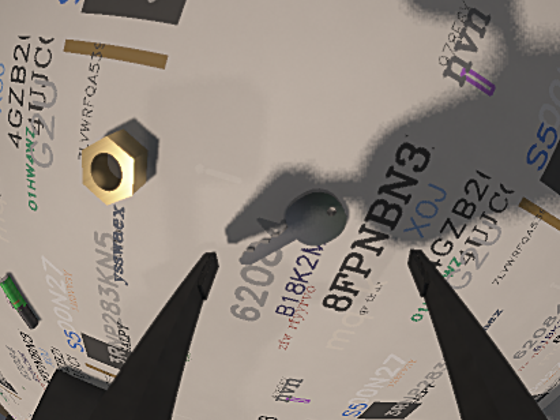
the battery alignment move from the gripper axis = Left: 8.3 inches; down: 1.7 inches.
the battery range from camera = 5.4 inches.
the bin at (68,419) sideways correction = Left: 8.1 inches.
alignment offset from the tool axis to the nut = Left: 3.5 inches; up: 1.5 inches.
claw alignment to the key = Left: 0.2 inches; up: 0.4 inches.
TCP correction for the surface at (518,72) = Right: 3.6 inches; up: 3.1 inches.
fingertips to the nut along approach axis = 0.2 inches.
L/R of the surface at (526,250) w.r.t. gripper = Right.
